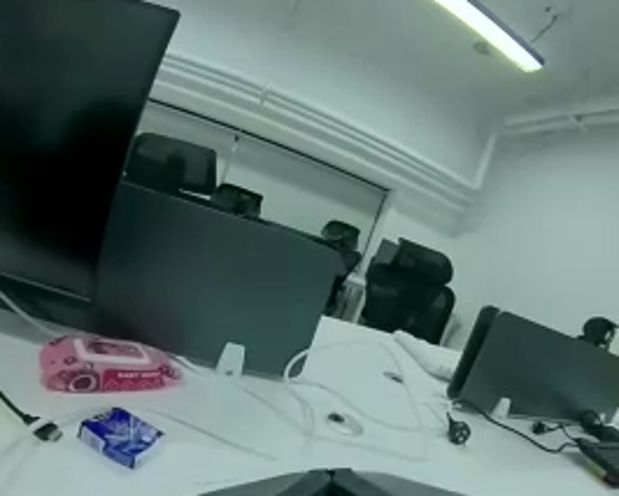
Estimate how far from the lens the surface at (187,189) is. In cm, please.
121.7

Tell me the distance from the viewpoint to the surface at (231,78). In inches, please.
113.6

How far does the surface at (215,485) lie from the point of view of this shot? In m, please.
0.295

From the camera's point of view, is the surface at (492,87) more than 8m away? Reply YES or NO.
NO

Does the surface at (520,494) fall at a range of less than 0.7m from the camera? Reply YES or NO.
YES

